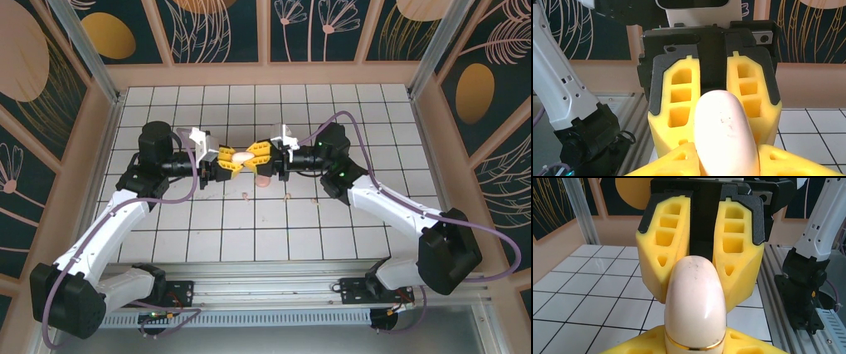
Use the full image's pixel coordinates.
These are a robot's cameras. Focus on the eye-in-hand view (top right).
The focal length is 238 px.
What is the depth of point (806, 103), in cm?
76.4
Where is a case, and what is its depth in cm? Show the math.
Position in the image: (725, 129)
Opposite edges: (698, 156), (757, 148)
Span in pixels = √((757 - 698)² + (156 - 148)²) = 60 px
Actual span ≈ 2.0 cm
Distance from the camera = focal length · actual span / span in pixels = 238 · 2.0 / 60 = 7.9 cm
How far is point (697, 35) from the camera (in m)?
0.157
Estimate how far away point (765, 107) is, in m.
0.122
